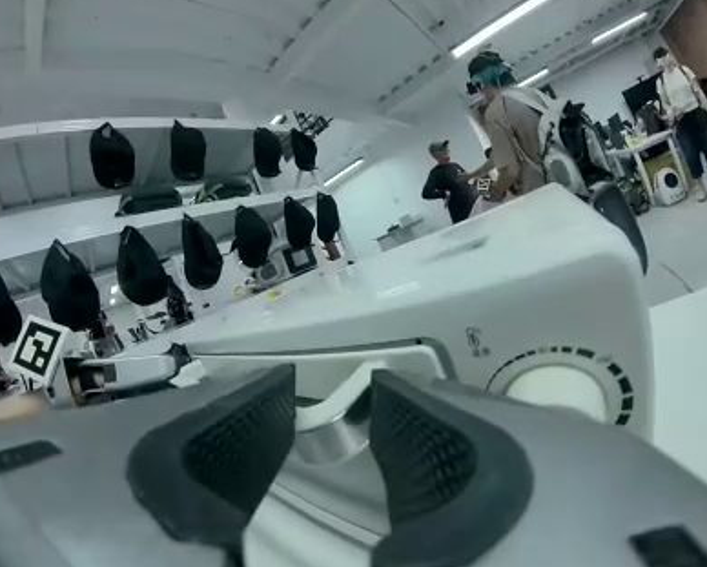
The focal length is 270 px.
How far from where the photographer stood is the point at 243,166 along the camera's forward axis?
5.188 ft

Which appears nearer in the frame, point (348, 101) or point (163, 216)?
point (163, 216)

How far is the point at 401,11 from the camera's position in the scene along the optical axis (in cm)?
177.3

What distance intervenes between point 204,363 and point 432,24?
3480 mm

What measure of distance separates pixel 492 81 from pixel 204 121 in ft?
4.432

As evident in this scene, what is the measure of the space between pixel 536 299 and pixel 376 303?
0.071 metres

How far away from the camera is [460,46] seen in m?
2.025

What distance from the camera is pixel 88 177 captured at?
87.6cm

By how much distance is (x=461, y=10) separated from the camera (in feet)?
6.094

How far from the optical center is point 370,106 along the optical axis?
10.734 feet

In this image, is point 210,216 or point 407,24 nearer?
point 210,216

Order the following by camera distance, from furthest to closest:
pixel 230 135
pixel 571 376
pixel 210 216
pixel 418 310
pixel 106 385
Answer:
1. pixel 230 135
2. pixel 210 216
3. pixel 106 385
4. pixel 418 310
5. pixel 571 376

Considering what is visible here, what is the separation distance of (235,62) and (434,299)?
2638 millimetres

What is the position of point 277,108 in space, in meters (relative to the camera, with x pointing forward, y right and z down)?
(2.101, -0.684, -1.574)

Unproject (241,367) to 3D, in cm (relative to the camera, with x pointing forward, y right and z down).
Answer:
(23.4, -9.8, 7.7)

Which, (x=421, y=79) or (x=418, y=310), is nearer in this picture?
(x=418, y=310)

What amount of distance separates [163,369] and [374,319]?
0.244 metres

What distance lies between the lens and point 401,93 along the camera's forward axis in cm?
324.8

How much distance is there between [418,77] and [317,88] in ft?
5.079

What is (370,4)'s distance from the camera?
5.175 feet

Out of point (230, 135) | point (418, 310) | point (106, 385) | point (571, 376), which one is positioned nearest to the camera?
point (571, 376)

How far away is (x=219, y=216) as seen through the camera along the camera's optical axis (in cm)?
101.0

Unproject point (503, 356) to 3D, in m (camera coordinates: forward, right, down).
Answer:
(0.094, 0.054, 0.027)
